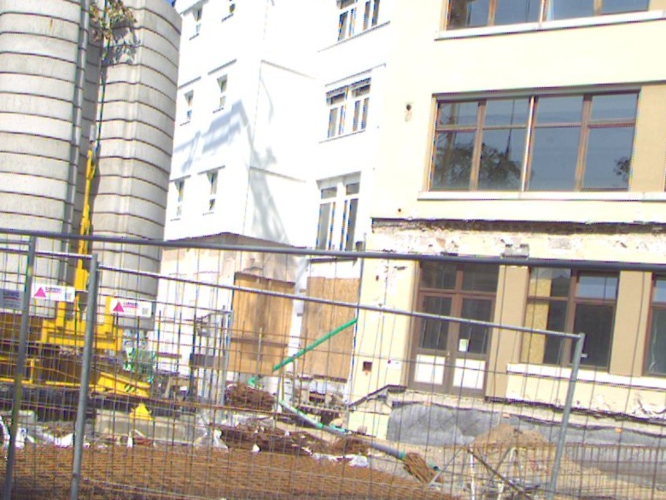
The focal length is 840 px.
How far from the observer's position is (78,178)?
13.1m

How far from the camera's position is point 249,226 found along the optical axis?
34.7 metres

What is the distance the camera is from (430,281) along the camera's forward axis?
2798 centimetres

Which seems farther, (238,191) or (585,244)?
(238,191)

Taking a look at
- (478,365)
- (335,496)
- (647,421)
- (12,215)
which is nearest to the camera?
(335,496)

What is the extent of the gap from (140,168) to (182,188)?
26.2 meters

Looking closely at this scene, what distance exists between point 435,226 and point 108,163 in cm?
1185

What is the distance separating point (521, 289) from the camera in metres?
22.0

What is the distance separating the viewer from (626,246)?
69.0 feet

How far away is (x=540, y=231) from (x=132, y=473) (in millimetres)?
16344

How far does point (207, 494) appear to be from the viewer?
7.21 metres

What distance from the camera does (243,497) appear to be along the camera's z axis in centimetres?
742

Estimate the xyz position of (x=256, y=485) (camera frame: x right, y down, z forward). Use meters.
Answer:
(-0.72, 2.12, 7.66)

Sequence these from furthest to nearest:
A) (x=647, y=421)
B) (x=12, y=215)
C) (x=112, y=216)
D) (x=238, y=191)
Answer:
(x=238, y=191)
(x=647, y=421)
(x=112, y=216)
(x=12, y=215)

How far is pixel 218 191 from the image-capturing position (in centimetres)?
3537

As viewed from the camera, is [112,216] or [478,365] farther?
[478,365]

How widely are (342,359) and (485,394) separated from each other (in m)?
11.3

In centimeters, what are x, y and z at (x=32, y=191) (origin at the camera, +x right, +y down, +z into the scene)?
(-439, -83, 1217)

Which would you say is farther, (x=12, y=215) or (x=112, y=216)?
(x=112, y=216)

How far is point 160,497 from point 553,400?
16.4m

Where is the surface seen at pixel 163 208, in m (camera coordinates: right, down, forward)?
(-2.78, -0.64, 13.76)

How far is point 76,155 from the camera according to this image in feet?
41.5

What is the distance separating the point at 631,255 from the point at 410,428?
22.4 ft
